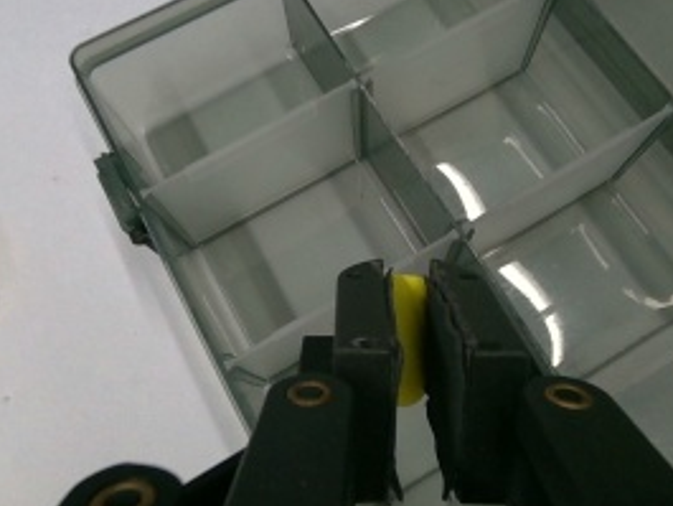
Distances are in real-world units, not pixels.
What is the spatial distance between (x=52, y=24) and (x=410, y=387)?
7.90 inches

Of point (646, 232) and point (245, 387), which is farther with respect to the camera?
point (646, 232)

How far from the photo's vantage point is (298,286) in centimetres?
17.2

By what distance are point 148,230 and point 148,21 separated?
0.059m

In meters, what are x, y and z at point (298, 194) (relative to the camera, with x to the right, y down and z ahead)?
(-0.012, -0.019, 0.180)

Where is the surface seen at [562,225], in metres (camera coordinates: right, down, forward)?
(0.071, -0.009, 0.171)

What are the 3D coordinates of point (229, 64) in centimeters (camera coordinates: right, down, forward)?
(-3.5, -6.2, 18.4)

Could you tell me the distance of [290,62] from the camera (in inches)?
7.62

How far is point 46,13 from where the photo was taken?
212 mm

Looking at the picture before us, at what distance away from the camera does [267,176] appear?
0.527 ft

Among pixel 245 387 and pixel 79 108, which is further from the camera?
pixel 79 108

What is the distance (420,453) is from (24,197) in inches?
6.07

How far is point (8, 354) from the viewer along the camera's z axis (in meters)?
0.173

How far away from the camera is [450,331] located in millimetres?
77

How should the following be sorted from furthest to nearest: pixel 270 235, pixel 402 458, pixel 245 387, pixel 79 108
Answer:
1. pixel 79 108
2. pixel 270 235
3. pixel 402 458
4. pixel 245 387

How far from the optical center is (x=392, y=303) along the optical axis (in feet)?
0.276

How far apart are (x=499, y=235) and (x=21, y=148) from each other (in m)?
0.164

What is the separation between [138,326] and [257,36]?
10.0 centimetres

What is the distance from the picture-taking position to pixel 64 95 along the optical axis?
0.658ft

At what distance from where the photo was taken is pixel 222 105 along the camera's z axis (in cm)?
19.1

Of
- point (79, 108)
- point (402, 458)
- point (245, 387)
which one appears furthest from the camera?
point (79, 108)

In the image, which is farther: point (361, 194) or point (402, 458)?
point (361, 194)

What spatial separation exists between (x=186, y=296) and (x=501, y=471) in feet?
0.280
